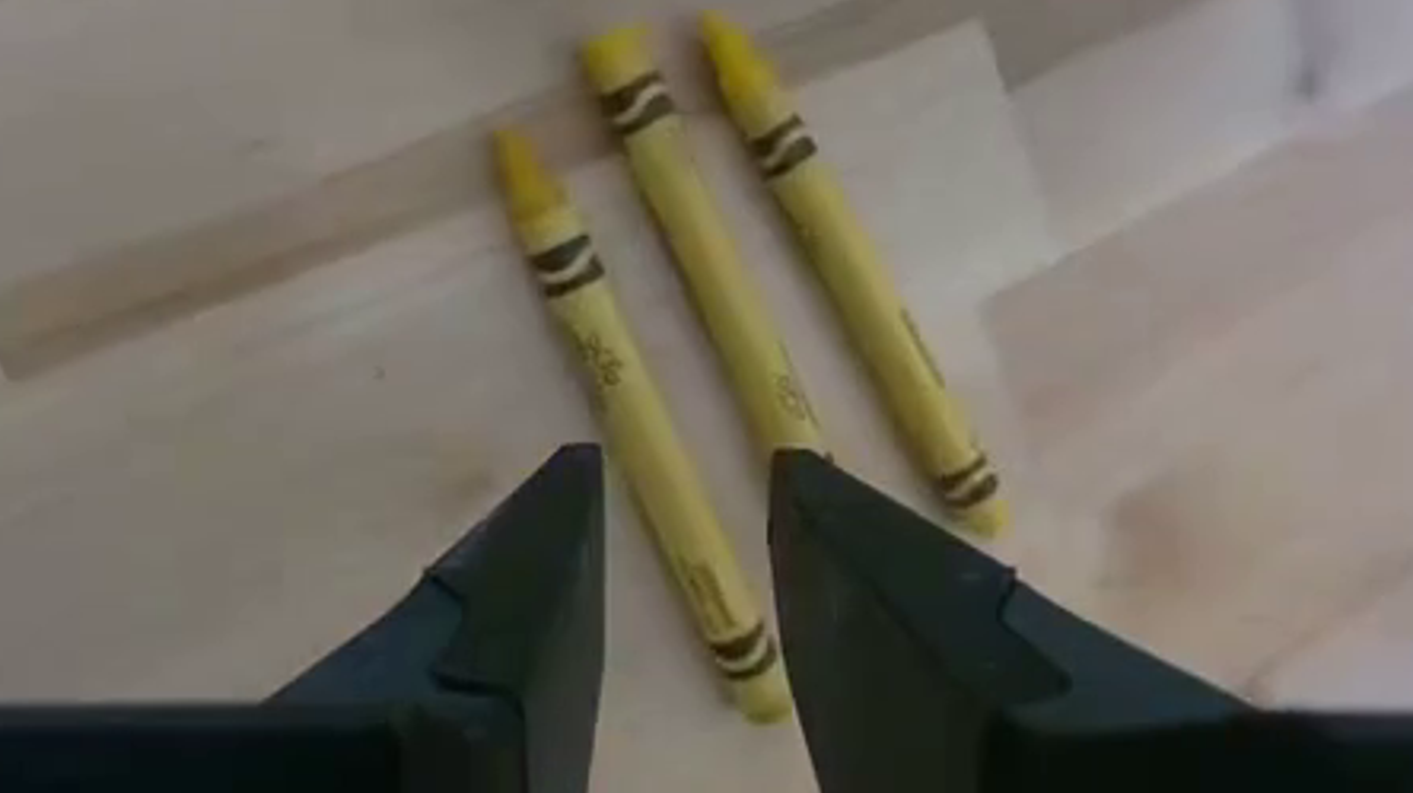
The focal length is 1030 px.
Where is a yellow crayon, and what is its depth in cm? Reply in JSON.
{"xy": [657, 463], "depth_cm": 14.5}
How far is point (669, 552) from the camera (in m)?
0.147
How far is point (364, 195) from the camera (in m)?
0.135
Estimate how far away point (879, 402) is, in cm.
16.4
